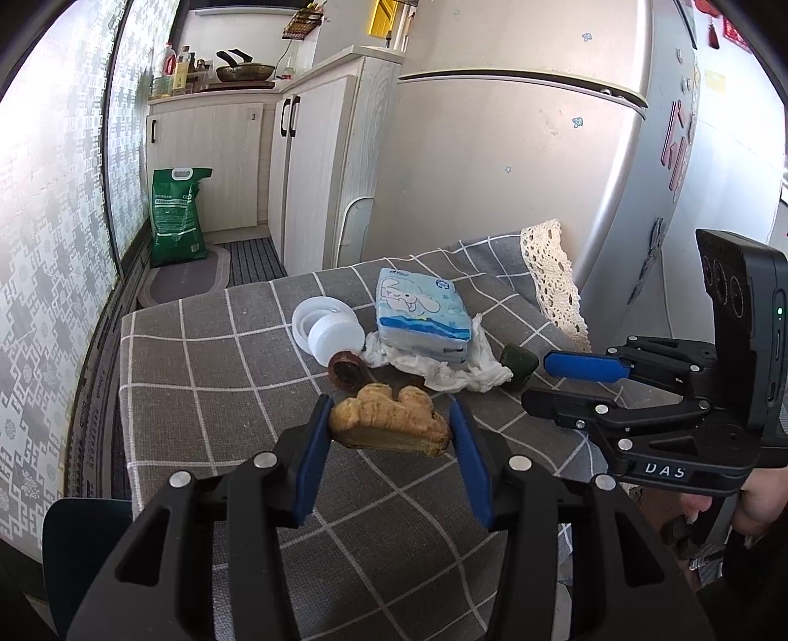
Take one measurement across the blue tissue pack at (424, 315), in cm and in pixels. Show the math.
Physical size ≈ 5.9 cm
Edge pixels: (376, 306), (471, 325)
Apparent size = √((471 - 376)² + (325 - 306)²) = 97 px
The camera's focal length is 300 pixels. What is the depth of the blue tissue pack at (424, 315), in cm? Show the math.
Depth = focal length · physical size / apparent size = 300 · 5.9 / 97 = 18.2 cm
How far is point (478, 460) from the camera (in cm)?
7.7
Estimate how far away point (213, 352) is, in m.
0.15
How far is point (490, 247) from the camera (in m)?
0.27
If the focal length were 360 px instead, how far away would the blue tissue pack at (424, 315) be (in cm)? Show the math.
Depth = focal length · physical size / apparent size = 360 · 5.9 / 97 = 21.9 cm
